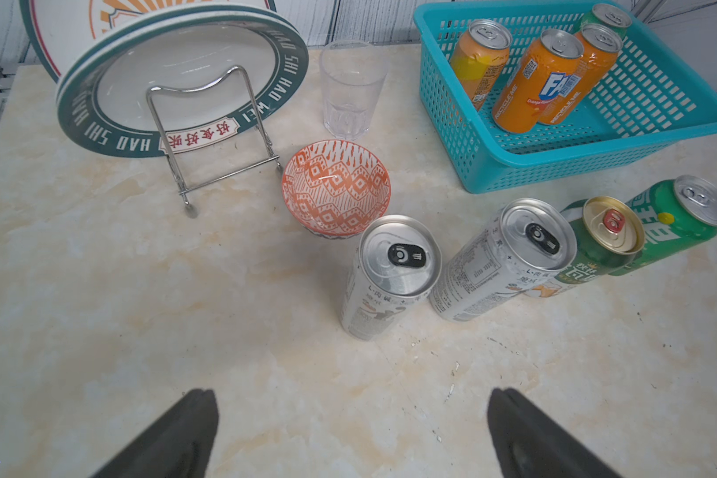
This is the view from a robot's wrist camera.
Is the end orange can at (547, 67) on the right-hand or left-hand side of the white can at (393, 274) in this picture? Right.
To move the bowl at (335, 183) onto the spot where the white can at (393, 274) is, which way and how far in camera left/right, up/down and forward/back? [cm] 4 cm right, 8 cm down, 18 cm back.
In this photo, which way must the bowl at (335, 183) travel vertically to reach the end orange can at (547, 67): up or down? Up.
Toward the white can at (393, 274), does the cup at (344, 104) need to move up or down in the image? Down.
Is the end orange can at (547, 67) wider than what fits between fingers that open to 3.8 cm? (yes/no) Yes.
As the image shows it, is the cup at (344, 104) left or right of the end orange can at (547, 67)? Left.
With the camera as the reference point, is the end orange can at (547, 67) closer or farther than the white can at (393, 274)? Farther.
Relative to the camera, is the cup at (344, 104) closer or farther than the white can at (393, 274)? Farther.
